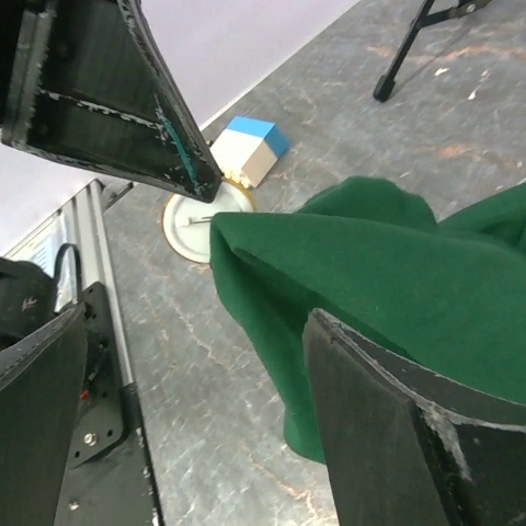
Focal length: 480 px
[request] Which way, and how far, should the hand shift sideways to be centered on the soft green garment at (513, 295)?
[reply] right by 6 inches
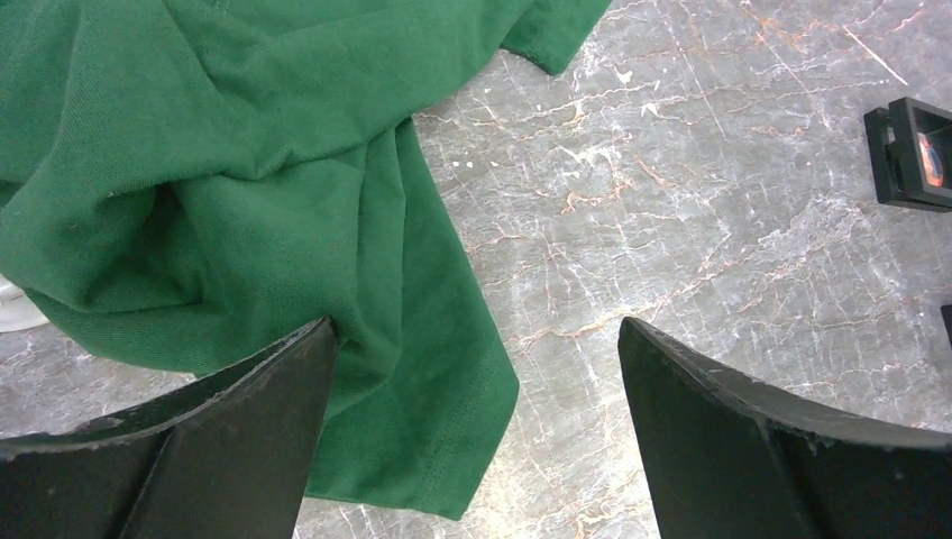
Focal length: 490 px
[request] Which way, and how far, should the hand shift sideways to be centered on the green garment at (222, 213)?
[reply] left by 3 inches
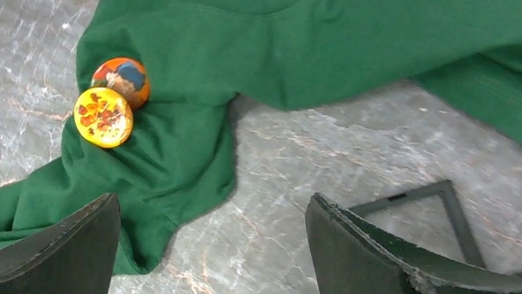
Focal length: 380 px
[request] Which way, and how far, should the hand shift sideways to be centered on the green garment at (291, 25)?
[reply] right by 2 inches
